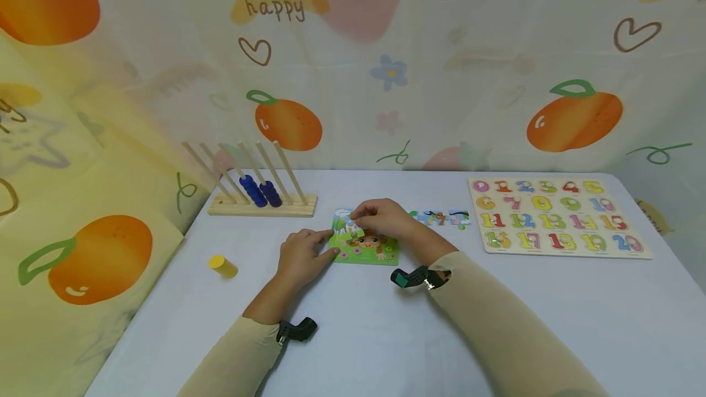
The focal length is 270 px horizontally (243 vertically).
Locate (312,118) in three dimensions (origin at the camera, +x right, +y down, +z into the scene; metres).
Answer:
(-0.106, -0.198, 0.592)

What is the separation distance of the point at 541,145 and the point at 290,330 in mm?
671

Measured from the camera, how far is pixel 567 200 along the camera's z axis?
1.924 ft

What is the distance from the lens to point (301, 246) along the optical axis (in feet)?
1.680

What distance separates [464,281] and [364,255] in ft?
0.710

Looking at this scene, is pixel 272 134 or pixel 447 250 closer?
pixel 447 250

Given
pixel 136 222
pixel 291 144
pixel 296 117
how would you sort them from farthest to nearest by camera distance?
1. pixel 291 144
2. pixel 296 117
3. pixel 136 222

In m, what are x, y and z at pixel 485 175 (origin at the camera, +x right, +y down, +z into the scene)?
(0.315, -0.064, 0.667)

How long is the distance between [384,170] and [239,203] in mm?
379

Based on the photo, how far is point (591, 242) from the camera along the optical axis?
0.517 metres

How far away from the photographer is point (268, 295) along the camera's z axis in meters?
0.450

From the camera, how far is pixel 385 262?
1.733ft

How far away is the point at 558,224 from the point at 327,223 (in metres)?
0.486

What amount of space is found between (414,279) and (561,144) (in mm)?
492

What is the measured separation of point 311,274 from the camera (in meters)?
0.484

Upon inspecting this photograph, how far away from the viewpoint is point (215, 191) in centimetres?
70.1

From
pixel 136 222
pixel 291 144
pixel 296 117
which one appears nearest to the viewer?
pixel 136 222

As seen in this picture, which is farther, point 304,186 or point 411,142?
point 304,186

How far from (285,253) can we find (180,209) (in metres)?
0.312

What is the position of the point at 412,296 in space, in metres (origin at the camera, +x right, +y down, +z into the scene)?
(0.095, 0.195, 0.478)

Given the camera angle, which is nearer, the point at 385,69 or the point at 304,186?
the point at 385,69

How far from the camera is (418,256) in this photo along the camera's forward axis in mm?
451

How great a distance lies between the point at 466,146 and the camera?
63.8 cm
